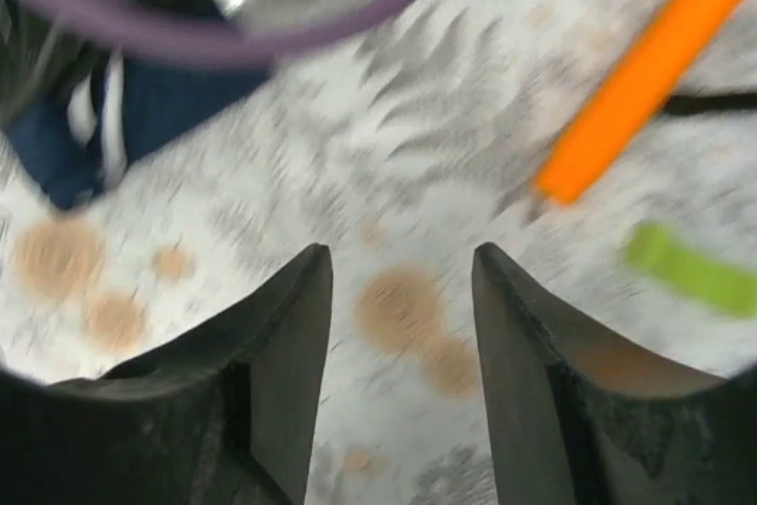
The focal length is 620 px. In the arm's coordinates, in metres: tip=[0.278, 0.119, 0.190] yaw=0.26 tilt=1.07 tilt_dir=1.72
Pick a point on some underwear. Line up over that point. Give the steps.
Underwear: at (138, 111)
Spot straight below the gripper: (340, 277)
Gap right in the image ≈ -0.105 m
Gap up in the image ≈ 0.084 m
Image right, in the arm's axes = (cos(yaw), sin(yaw)) = (cos(0.26), sin(0.26)) = (0.966, 0.257)
Image up, in the arm's axes = (-sin(yaw), cos(yaw)) = (-0.257, 0.966)
Move = gap right · image right + gap up · image up = -0.105 · (0.966, 0.257) + 0.084 · (-0.257, 0.966) = (-0.123, 0.054) m
Goal = tip + move = (0.278, 0.119) + (-0.123, 0.054) = (0.155, 0.173) m
Distance to move = √((-0.123)² + 0.054²) = 0.134 m
Lined up before moving (within 0.02 m)? 0.134 ≥ 0.02, so no
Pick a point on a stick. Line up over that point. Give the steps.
Stick: at (676, 40)
Spot straight below the gripper: (340, 277)
Gap right in the image ≈ 0.180 m
Gap up in the image ≈ 0.129 m
Image right, in the arm's axes = (cos(yaw), sin(yaw)) = (cos(0.26), sin(0.26)) = (0.966, 0.257)
Image up, in the arm's axes = (-sin(yaw), cos(yaw)) = (-0.257, 0.966)
Move = gap right · image right + gap up · image up = 0.180 · (0.966, 0.257) + 0.129 · (-0.257, 0.966) = (0.141, 0.171) m
Goal = tip + move = (0.278, 0.119) + (0.141, 0.171) = (0.419, 0.290) m
Distance to move = √(0.141² + 0.171²) = 0.222 m
Lined up before moving (within 0.02 m)? 0.222 ≥ 0.02, so no
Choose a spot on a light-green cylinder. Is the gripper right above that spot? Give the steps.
Light-green cylinder: at (698, 270)
Spot straight below the gripper: (340, 277)
Gap right in the image ≈ 0.204 m
Gap up in the image ≈ 0.004 m
Image right, in the arm's axes = (cos(yaw), sin(yaw)) = (cos(0.26), sin(0.26)) = (0.966, 0.257)
Image up, in the arm's axes = (-sin(yaw), cos(yaw)) = (-0.257, 0.966)
Move = gap right · image right + gap up · image up = 0.204 · (0.966, 0.257) + 0.004 · (-0.257, 0.966) = (0.196, 0.056) m
Goal = tip + move = (0.278, 0.119) + (0.196, 0.056) = (0.474, 0.175) m
Distance to move = √(0.196² + 0.056²) = 0.204 m
Lined up (within 0.02 m)? 0.204 ≥ 0.02, so no
